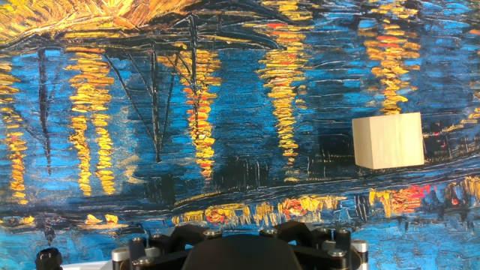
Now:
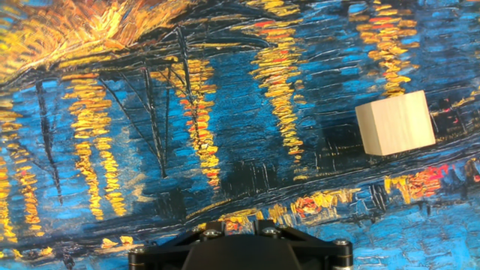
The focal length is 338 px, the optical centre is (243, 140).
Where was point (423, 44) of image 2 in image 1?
[424, 68]
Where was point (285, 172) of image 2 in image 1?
[277, 173]
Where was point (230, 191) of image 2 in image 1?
[221, 184]
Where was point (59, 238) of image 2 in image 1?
[43, 209]
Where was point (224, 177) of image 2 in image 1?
[217, 169]
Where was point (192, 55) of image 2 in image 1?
[201, 46]
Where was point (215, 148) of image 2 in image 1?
[212, 140]
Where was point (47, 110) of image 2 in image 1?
[47, 79]
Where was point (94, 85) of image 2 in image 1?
[98, 60]
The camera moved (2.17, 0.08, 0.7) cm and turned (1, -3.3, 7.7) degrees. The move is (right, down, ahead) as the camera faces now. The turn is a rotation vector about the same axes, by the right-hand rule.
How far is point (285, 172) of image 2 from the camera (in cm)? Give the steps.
Same point in image 1: (277, 173)
Lens distortion: small
Corrected for the turn = (277, 173) rotated by (-1, 3.3, -7.7) degrees = (301, 173)
Disparity in x = 301 − 285 = 16 px
Pixels from centre = 301 − 243 = 58 px
Depth = (focal length × move right − pixels from centre × move ahead) / disparity = (338 × 2.17 − 58 × 0.7) / 16 = (733.46 − 40.6) / 16 = 692.86 / 16 = 43.3 cm
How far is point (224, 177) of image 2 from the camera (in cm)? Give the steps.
Same point in image 1: (217, 169)
Lens distortion: small
Corrected for the turn = (217, 169) rotated by (-1, 3.3, -7.7) degrees = (241, 177)
Disparity in x = 241 − 224 = 17 px
Pixels from centre = 241 − 243 = -2 px
Depth = (focal length × move right − pixels from centre × move ahead) / disparity = (338 × 2.17 − (-2) × 0.7) / 17 = (733.46 − (-1.4)) / 17 = 734.86 / 17 = 43.2 cm
